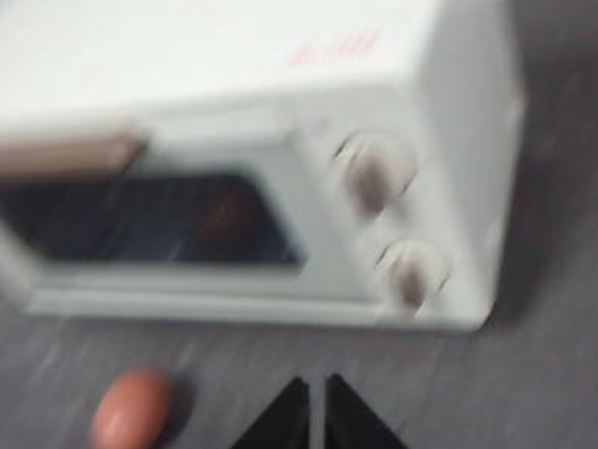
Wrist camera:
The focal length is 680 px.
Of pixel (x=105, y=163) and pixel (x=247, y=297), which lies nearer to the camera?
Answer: pixel (x=105, y=163)
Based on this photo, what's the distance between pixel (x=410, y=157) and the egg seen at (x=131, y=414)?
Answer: approximately 24.0 cm
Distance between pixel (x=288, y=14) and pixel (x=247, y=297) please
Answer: approximately 18.2 cm
